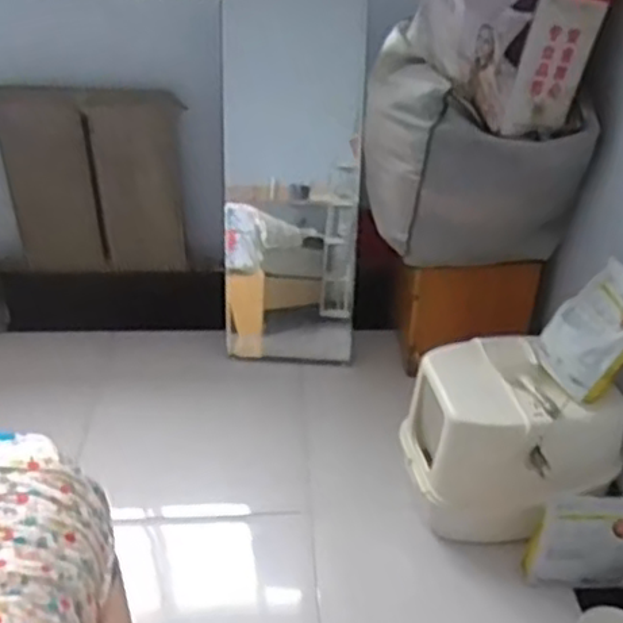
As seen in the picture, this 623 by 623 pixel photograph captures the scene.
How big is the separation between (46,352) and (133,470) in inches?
18.52

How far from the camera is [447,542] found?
1.83 meters

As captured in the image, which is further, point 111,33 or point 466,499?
point 111,33

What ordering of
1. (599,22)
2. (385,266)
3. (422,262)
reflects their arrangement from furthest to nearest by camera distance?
1. (385,266)
2. (422,262)
3. (599,22)

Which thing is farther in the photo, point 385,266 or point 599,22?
point 385,266

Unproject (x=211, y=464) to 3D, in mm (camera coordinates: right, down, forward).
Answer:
(-313, 489, 2495)

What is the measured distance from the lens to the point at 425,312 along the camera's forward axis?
2.42 m

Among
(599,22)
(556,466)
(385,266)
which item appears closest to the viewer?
(556,466)

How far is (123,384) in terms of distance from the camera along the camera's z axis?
249.5 centimetres

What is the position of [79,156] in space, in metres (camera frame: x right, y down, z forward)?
(-0.673, -0.440, 2.494)

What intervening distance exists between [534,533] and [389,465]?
413 mm

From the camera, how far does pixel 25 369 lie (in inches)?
98.98

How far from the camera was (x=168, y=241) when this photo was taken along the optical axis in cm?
266.5

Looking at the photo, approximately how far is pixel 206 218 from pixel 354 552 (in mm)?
1287

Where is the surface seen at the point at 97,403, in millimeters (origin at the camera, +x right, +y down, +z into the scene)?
(-643, 289, 2458)

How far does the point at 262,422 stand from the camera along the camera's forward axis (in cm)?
250.0

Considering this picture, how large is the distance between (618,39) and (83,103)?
146.3cm

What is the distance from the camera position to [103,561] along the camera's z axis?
4.104ft

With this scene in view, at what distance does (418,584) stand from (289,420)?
0.83 m

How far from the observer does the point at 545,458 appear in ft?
5.49

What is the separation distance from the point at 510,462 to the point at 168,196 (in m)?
1.45

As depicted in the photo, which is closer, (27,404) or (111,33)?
(27,404)

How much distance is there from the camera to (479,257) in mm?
2247
